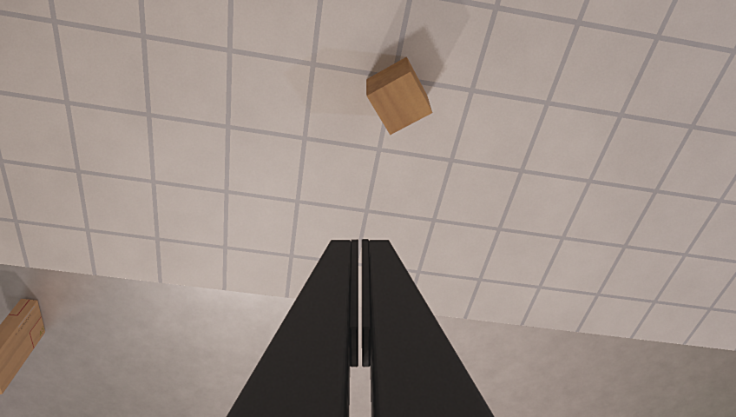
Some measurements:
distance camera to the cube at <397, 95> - 10.0 inches
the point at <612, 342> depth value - 63.8 inches
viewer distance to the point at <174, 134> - 11.4 inches
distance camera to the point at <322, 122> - 11.3 inches
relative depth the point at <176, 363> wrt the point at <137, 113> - 53.9 inches
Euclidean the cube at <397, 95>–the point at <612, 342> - 64.5 inches
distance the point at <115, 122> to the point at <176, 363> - 61.1 inches
